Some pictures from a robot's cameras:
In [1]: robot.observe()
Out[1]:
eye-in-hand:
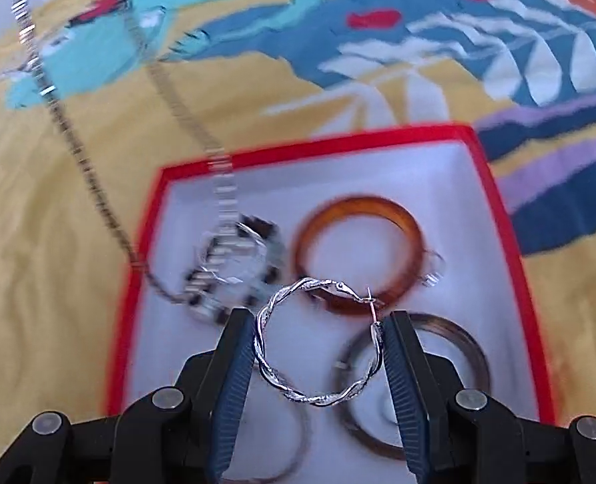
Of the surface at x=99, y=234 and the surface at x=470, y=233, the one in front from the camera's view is the surface at x=470, y=233.
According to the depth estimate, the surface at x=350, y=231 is 24.6 centimetres from the camera.
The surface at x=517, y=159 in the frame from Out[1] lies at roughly 24.1 centimetres from the camera.
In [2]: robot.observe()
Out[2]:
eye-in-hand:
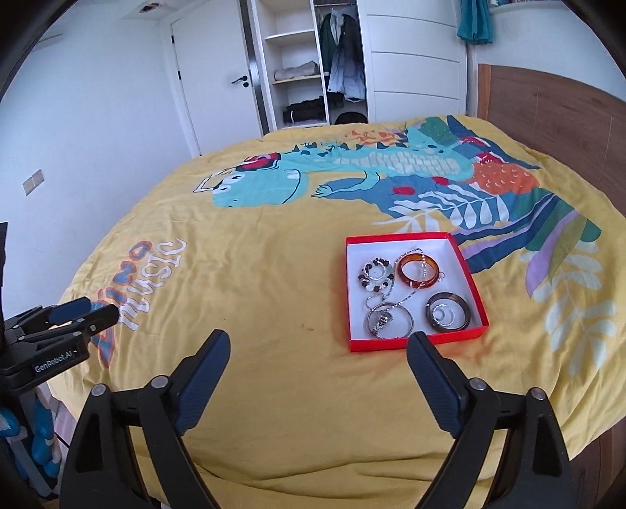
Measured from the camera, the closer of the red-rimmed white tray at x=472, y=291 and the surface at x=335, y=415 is the surface at x=335, y=415.
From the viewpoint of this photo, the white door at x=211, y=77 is 153.3 centimetres away.
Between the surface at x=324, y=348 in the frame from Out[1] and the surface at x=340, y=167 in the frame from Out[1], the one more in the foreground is the surface at x=324, y=348 in the frame from Out[1].
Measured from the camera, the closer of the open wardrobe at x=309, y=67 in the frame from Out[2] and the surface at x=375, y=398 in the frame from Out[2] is the surface at x=375, y=398 in the frame from Out[2].
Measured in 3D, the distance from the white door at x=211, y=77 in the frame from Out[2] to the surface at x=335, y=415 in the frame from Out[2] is 250.1 centimetres.
